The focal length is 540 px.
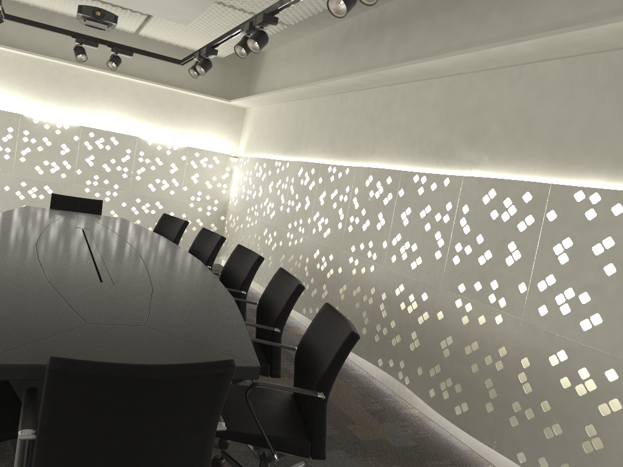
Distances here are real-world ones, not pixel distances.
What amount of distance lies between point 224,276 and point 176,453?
6.92 feet

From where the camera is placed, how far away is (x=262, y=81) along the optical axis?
252 inches

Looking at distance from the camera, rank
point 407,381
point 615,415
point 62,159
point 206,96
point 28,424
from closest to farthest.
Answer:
point 28,424 → point 615,415 → point 407,381 → point 62,159 → point 206,96

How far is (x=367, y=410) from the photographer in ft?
10.1

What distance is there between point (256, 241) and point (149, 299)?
12.0 ft

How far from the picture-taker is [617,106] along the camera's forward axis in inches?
91.6

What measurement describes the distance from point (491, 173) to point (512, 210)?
0.27 metres

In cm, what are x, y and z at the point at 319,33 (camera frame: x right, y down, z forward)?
(8, -190, 512)

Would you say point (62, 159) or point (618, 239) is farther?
point (62, 159)

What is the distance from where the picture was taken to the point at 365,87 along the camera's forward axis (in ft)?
13.7

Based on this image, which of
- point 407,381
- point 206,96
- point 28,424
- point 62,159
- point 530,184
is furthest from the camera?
point 206,96

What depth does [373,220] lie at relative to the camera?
3.79 m

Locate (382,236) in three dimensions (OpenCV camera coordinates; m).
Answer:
(0.48, 0.02, 3.67)

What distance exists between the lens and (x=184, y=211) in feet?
21.5

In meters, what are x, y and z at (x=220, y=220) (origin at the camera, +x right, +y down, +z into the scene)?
(-1.14, -0.16, 6.78)

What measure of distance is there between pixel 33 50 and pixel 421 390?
5.28m

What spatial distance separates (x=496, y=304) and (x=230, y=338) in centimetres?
152

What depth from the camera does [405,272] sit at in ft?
11.0

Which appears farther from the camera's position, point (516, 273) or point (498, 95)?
point (498, 95)

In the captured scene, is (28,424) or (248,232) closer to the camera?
(28,424)

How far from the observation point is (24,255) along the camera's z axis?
2491 millimetres

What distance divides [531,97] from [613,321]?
1211mm

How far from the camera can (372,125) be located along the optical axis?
4081 mm
